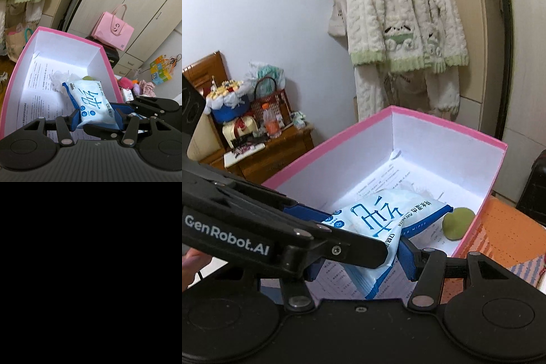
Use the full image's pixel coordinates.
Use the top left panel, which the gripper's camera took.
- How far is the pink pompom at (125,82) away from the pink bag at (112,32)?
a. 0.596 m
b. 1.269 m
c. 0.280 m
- a
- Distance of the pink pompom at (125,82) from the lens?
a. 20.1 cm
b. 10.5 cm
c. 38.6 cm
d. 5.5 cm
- c
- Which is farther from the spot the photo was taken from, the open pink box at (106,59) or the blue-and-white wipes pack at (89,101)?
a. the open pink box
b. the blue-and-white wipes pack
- a
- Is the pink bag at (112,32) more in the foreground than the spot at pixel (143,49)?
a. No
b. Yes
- b
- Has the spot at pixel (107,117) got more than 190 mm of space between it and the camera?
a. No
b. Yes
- a
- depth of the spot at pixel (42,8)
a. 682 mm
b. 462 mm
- a
